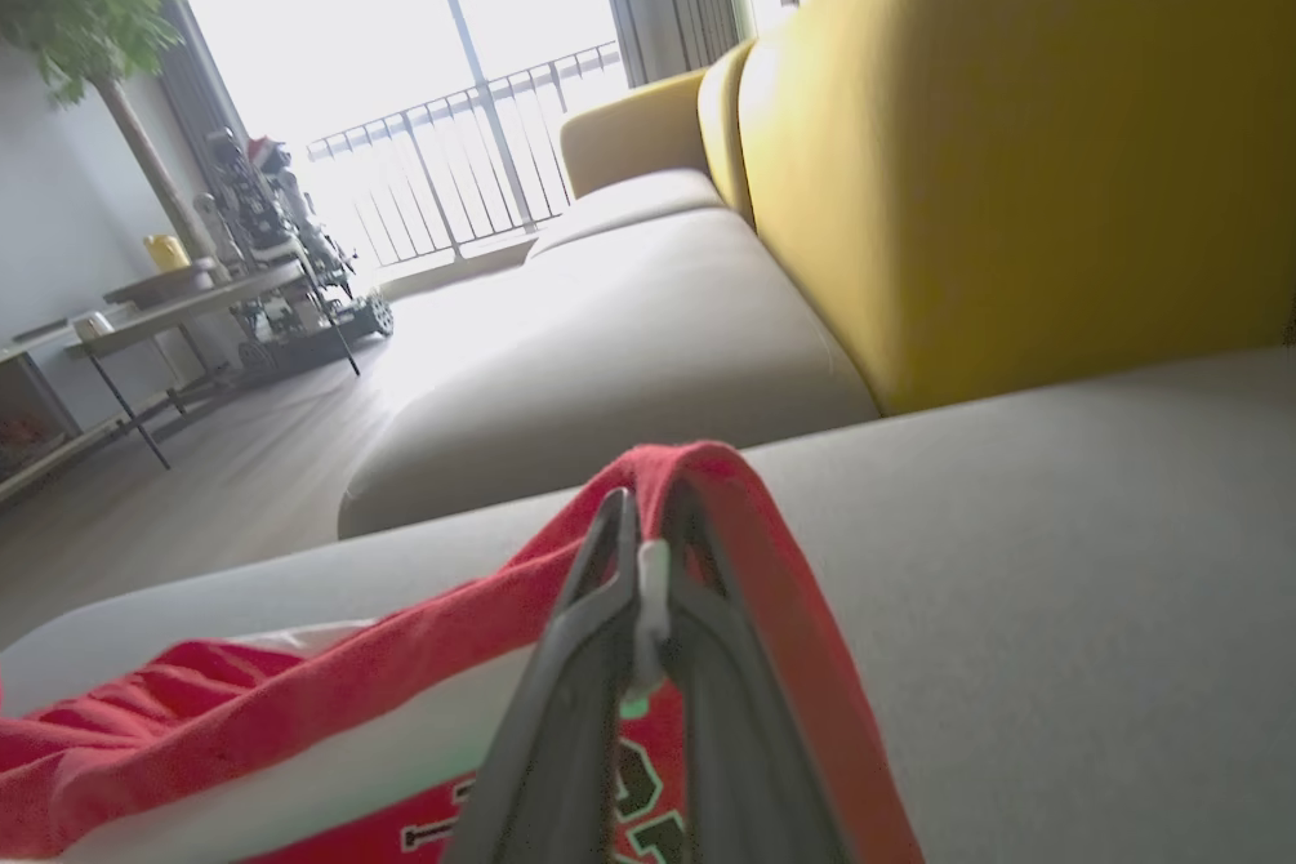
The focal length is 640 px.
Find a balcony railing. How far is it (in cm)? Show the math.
Pixel: (437, 178)
Edge pixels: (454, 93), (505, 243)
Size in the image = √((505 − 454)² + (243 − 93)²) = 158 px
Actual size ≈ 80.0 cm
Depth = focal length × actual size ÷ size in the image = 640 × 80.0 ÷ 158 = 324.1 cm
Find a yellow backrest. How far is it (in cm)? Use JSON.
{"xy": [1033, 105], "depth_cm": 40.7}
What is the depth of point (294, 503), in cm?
152.5
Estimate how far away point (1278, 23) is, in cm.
36.2
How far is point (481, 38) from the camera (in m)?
3.19
